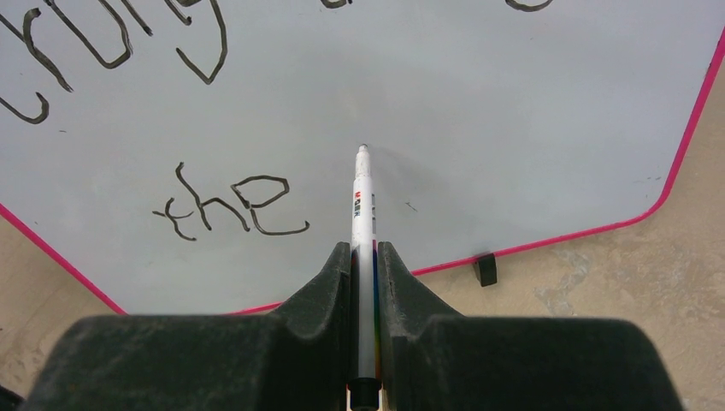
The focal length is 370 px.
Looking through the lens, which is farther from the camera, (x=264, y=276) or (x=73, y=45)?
(x=264, y=276)

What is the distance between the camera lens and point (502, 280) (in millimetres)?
305

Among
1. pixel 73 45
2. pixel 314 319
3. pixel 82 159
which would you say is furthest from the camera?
pixel 82 159

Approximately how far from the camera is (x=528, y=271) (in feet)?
0.999

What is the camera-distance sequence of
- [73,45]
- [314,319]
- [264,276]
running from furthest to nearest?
1. [264,276]
2. [73,45]
3. [314,319]

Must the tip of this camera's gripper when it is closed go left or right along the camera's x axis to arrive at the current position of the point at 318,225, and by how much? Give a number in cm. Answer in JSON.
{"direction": "left", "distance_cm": 3.2}

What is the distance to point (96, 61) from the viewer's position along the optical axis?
0.171m

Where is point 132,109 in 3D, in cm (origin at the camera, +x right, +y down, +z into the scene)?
(-12.0, -5.2, 18.6)

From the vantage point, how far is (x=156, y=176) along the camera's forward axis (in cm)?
21.2

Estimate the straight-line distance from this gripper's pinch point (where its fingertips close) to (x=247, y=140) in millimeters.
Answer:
100

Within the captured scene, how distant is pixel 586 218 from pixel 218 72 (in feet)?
0.845

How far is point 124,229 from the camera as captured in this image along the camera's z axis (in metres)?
0.233

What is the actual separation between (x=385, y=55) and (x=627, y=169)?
180 millimetres

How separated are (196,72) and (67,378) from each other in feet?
0.582

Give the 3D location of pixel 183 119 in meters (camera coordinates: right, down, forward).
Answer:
(-0.097, -0.048, 0.192)

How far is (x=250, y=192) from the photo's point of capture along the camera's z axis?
0.225 m

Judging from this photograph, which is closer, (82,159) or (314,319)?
(314,319)

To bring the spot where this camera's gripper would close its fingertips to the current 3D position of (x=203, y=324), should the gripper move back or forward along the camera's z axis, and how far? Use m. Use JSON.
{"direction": "back", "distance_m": 0.116}

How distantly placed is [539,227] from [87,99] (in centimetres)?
28.4

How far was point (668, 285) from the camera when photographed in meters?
0.292

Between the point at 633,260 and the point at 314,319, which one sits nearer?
the point at 314,319

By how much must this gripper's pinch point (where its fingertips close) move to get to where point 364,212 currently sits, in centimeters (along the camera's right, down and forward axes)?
(-0.1, -1.5, 1.1)

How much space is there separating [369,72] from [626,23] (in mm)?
128

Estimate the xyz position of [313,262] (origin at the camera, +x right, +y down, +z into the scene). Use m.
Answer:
(-0.041, 0.036, 0.268)

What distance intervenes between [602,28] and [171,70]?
0.211 metres

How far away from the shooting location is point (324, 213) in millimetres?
241

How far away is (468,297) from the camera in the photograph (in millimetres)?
305
